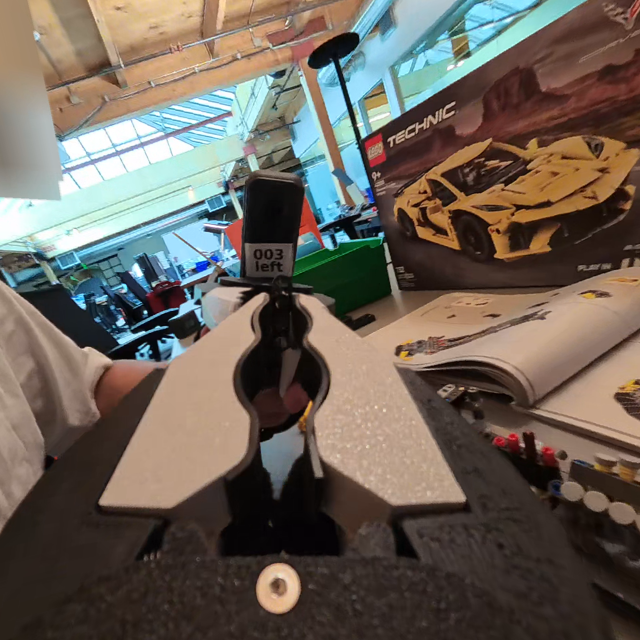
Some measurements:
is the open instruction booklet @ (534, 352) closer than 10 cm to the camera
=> Nope.
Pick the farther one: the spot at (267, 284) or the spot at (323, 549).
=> The spot at (267, 284).
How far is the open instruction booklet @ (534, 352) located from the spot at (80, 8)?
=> 505.3 cm.
